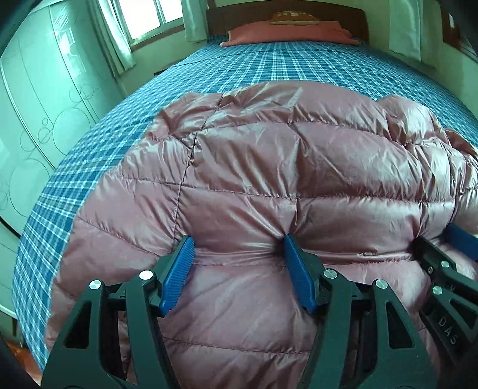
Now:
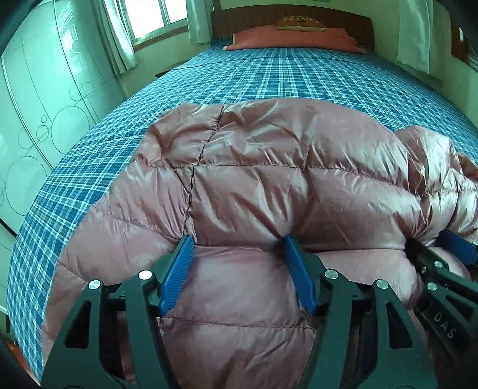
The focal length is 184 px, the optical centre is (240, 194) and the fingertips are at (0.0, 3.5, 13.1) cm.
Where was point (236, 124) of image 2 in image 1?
[233, 104]
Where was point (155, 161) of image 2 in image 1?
[163, 137]
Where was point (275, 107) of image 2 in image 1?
[265, 87]
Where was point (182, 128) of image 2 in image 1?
[187, 111]
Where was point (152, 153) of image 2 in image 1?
[160, 132]
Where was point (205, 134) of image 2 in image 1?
[207, 113]
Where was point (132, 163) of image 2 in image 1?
[142, 139]
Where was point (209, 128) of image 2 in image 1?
[211, 109]
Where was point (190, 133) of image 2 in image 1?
[194, 113]
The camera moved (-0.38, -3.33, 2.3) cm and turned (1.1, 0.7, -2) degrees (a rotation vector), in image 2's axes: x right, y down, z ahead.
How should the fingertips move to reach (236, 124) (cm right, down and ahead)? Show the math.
Same point in image 1: (233, 104)
Lens distortion: too large to triangulate
Estimated depth ≈ 14.3 cm
Right of the camera ≈ -0.3 cm
Down from the camera ≈ -5.6 cm
From the fingertips = (right, down, depth) - fingertips = (-0.3, -5.6, 14.3) - (0.0, 3.5, 13.1) = (-0.3, -9.1, 1.2) cm
If I closed now, would that point be between the fingertips? no
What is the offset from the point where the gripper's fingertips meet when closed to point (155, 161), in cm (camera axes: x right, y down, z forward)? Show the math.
Same point in image 1: (163, 137)
Lens distortion: too large to triangulate
Estimated depth ≈ 13.9 cm
Right of the camera ≈ -7.0 cm
Down from the camera ≈ -2.7 cm
From the fingertips = (right, down, depth) - fingertips = (-7.0, -2.7, 13.9) - (0.0, 3.5, 13.1) = (-7.0, -6.2, 0.8) cm
If I closed now, would that point be between the fingertips? no
